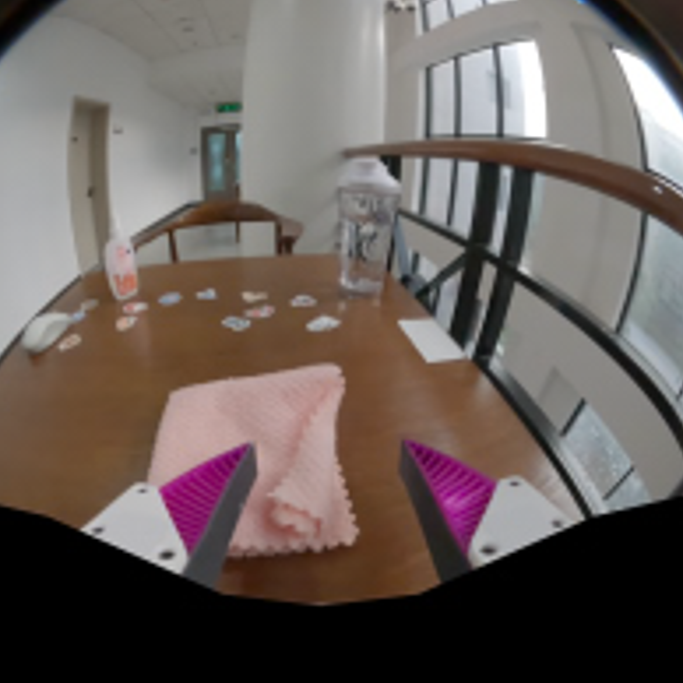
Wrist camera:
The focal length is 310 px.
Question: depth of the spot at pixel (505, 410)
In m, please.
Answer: It's about 0.279 meters away.

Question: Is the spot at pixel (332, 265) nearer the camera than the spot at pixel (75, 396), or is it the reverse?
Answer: Looks like the spot at pixel (75, 396).

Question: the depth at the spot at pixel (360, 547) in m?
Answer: About 0.165 meters.

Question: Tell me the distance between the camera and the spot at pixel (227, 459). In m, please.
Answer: Estimated at 0.127 meters.

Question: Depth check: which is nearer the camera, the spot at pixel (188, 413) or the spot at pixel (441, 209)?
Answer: The spot at pixel (188, 413) is closer to the camera.

